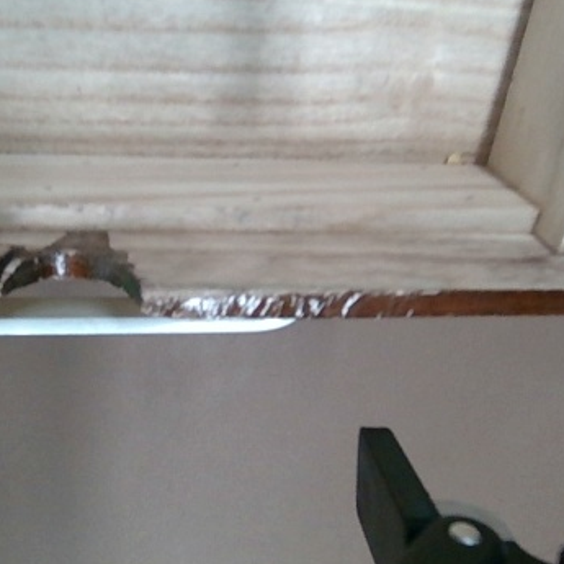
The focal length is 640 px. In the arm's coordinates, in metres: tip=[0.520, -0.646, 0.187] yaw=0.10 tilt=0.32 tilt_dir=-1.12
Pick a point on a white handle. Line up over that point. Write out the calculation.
White handle: at (51, 321)
Spot straight below the gripper: (157, 298)
Error right in the image ≈ -0.035 m
Error up in the image ≈ 0.015 m, ignoring height (the point only appears below the landing spot because of the viewpoint)
Image right, in the arm's axes = (cos(yaw), sin(yaw)) = (cos(0.10), sin(0.10)) = (0.995, 0.100)
Image up, in the arm's axes = (-sin(yaw), cos(yaw)) = (-0.100, 0.995)
Move = error right × image right + error up × image up = -0.035 × (0.995, 0.100) + 0.015 × (-0.100, 0.995) = (-0.036, 0.011) m
Target = tip + move = (0.520, -0.646) + (-0.036, 0.011) = (0.484, -0.635) m
Length of the move = √((-0.036)² + 0.011²) = 0.038 m
Lined up to begin with (within 0.02 m)? 0.038 ≥ 0.02, so no
